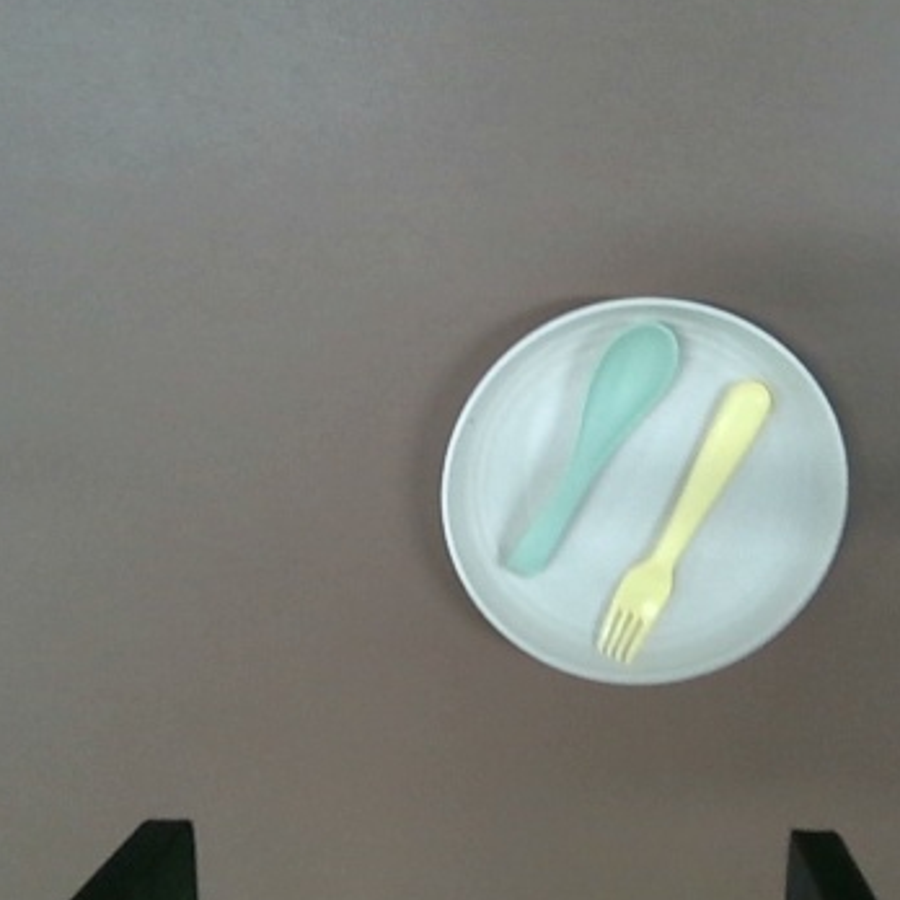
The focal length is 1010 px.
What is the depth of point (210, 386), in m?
0.492
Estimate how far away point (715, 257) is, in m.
0.482
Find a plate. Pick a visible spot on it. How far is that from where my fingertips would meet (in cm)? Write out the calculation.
Where the fingertips would meet: at (493, 886), depth ≈ 16.4 cm
Plate: at (500, 513), depth ≈ 51.4 cm
Forward = object depth - fingertip depth = 51.4 - 16.4 = 35.0 cm
Right of the fingertips ≈ -1.8 cm
Down from the fingertips ≈ -5.9 cm
Straight-line distance = √(forward² + right² + down²) = √(35.0² + (-1.8)² + (-5.9)²) = 35.5 cm
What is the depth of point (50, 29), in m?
0.438
